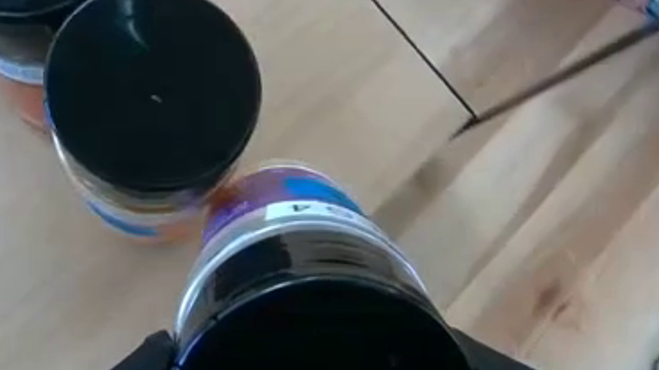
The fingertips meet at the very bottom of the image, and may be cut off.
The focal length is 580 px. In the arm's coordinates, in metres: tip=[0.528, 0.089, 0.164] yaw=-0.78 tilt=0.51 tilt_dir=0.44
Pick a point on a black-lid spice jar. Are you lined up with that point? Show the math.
Black-lid spice jar: pixel (302, 333)
Where the gripper would land: (302, 357)
Gap right in the image ≈ -0.008 m
Gap up in the image ≈ 0.005 m
Image right, in the arm's axes = (cos(yaw), sin(yaw)) = (cos(-0.78), sin(-0.78)) = (0.711, -0.703)
Image up, in the arm's axes = (-sin(yaw), cos(yaw)) = (0.703, 0.711)
Move = gap right × image right + gap up × image up = -0.008 × (0.711, -0.703) + 0.005 × (0.703, 0.711) = (-0.002, 0.009) m
Goal = tip + move = (0.528, 0.089) + (-0.002, 0.009) = (0.526, 0.098) m
Length of the move = √((-0.002)² + 0.009²) = 0.009 m
Lined up (within 0.02 m)? 0.009 < 0.02, so yes
